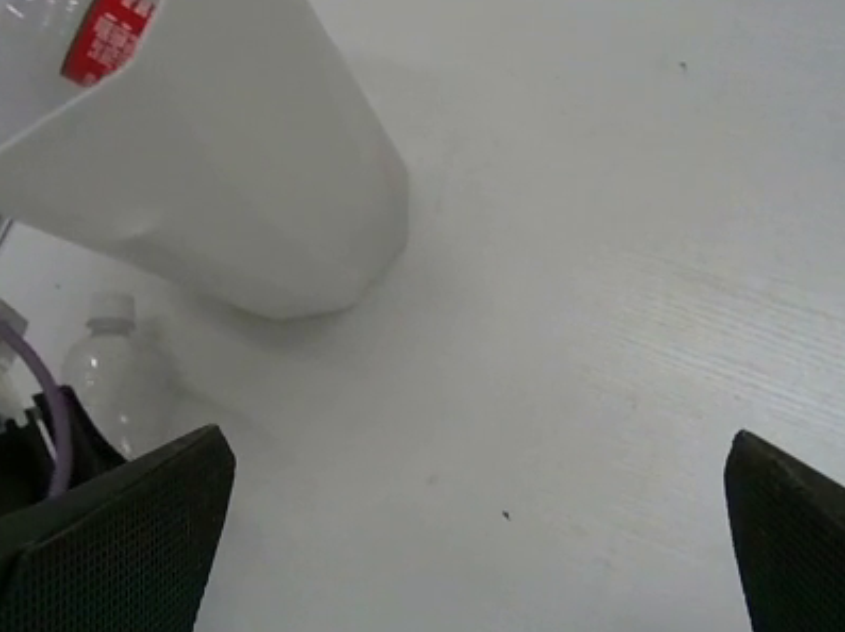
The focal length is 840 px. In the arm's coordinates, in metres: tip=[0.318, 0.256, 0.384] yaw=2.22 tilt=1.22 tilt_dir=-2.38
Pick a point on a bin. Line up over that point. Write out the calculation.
Bin: at (233, 162)
Going straight down, the gripper lands at: (680, 573)
Error right in the image: about -0.183 m
Error up in the image: about 0.182 m
Image right, in the arm's axes = (cos(yaw), sin(yaw)) = (cos(2.22), sin(2.22)) = (-0.605, 0.797)
Image up, in the arm's axes = (-sin(yaw), cos(yaw)) = (-0.797, -0.605)
Move = error right * image right + error up * image up = -0.183 * (-0.605, 0.797) + 0.182 * (-0.797, -0.605) = (-0.034, -0.256) m
New position = tip + move = (0.318, 0.256) + (-0.034, -0.256) = (0.284, 0.000) m
Distance to move = sqrt((-0.034)^2 + (-0.256)^2) = 0.258 m
Lined up before the move (within 0.02 m)? 0.258 >= 0.02, so no
